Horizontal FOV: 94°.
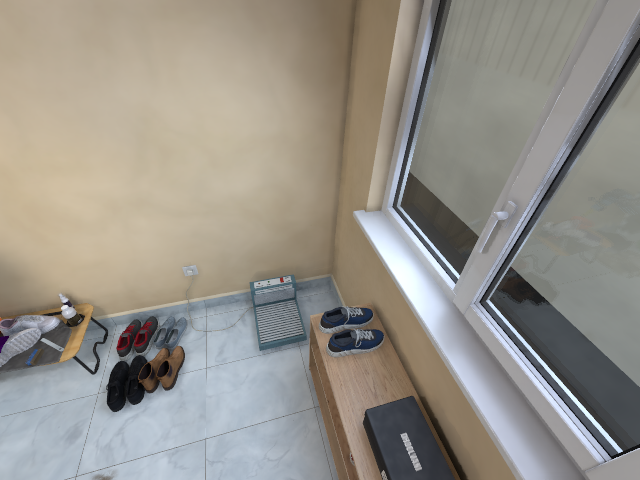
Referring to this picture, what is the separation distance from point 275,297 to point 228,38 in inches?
61.57

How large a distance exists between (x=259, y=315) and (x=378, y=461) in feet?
4.172

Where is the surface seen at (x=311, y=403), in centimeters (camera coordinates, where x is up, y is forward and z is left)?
(-95.5, 173.5, 5.0)

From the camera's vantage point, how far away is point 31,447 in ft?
5.003

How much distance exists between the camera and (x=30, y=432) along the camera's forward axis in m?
1.575

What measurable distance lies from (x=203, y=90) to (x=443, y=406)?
1.635m

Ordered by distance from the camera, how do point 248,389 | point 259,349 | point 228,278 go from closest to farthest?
point 248,389 → point 259,349 → point 228,278

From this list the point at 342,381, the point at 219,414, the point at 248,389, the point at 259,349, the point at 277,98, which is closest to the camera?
the point at 342,381

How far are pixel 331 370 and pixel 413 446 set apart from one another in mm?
427

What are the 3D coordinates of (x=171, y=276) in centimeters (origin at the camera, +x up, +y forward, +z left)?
(-24.0, 195.3, 97.6)

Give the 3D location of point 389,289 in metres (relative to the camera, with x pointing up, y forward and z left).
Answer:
(-0.232, 1.394, -0.326)

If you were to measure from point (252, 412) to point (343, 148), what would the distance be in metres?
1.590

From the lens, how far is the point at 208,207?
170.9cm

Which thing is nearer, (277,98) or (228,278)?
(277,98)

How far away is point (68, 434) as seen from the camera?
1.574m

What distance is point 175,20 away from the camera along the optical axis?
45.66 inches

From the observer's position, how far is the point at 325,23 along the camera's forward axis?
1301 mm

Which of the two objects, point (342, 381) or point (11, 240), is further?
point (11, 240)

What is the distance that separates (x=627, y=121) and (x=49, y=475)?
12.273 feet

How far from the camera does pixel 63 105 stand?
1231mm

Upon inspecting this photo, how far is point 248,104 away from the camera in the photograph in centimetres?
142.2

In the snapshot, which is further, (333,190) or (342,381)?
(333,190)

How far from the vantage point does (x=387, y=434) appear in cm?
103.0
